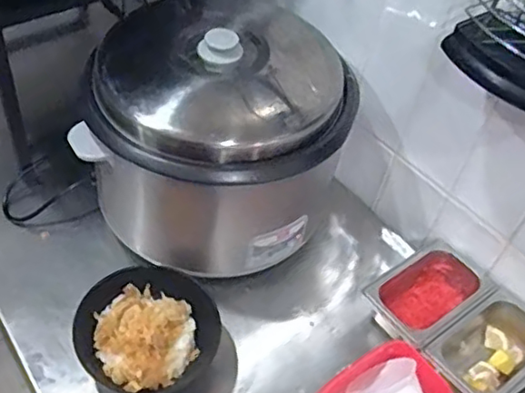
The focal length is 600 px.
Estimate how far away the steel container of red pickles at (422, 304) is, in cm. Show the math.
Edge pixels: (392, 337), (481, 270)
True size ≈ 15.7 cm
Size in pixels = √((481 - 392)² + (337 - 270)²) = 111 px
Distance = focal length × true size / size in pixels = 600 × 15.7 / 111 = 84.9 cm
